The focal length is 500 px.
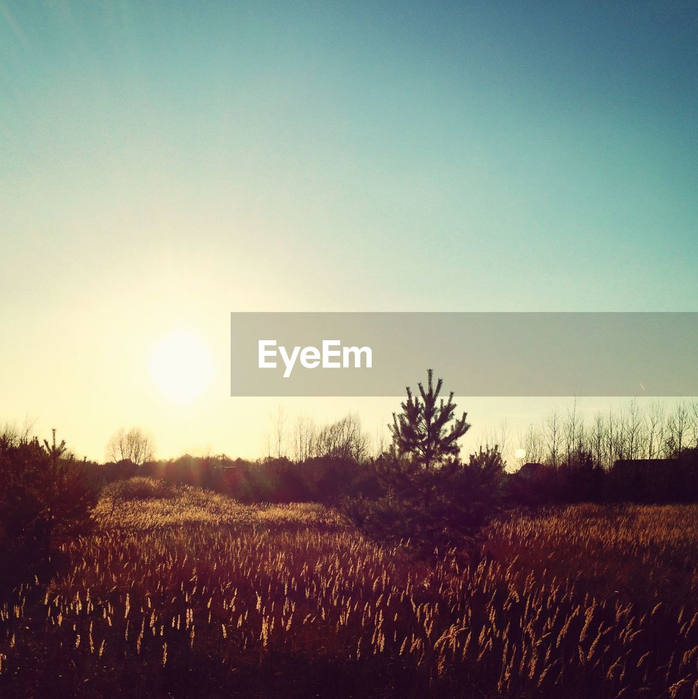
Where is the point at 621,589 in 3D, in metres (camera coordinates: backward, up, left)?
(-8.32, -3.99, -4.50)

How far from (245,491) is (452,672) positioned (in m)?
39.2

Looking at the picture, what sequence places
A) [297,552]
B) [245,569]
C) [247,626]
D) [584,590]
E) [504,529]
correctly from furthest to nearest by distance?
[504,529]
[297,552]
[245,569]
[584,590]
[247,626]

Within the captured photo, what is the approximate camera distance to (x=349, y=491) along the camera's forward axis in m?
33.2

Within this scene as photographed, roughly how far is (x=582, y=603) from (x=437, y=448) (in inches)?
166

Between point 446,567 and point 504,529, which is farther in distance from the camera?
point 504,529

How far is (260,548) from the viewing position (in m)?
12.4

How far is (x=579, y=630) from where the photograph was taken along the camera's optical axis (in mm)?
6599

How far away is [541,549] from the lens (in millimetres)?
11717

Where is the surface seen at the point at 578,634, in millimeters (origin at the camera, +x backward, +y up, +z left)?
(-6493, -3696, -2963)

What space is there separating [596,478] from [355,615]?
32.2 metres

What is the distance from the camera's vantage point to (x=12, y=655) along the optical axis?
5.76m

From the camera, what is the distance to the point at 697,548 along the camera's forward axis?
12.6 metres

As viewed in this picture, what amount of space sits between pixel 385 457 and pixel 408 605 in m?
4.54

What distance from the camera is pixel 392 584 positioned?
27.8ft

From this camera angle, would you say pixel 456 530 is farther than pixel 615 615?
Yes

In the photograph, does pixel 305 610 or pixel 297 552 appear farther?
pixel 297 552

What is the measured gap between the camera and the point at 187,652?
5738 mm

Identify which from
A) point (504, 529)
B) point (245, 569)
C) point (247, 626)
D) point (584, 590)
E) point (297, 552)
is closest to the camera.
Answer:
point (247, 626)

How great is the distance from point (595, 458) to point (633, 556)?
36.3 m

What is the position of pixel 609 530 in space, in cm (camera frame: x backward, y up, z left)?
(-1481, -534, -764)

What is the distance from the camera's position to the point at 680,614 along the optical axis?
617 centimetres

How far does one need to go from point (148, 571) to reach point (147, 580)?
50cm
